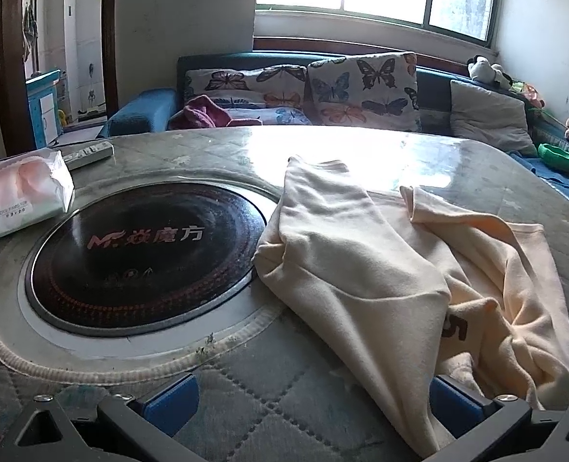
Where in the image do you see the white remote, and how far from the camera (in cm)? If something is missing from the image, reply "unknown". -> (87, 153), 47.2 centimeters
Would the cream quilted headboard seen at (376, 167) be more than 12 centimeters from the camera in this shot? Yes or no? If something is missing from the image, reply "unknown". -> unknown
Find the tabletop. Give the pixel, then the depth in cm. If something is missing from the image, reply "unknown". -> (263, 413), 17.4 centimeters
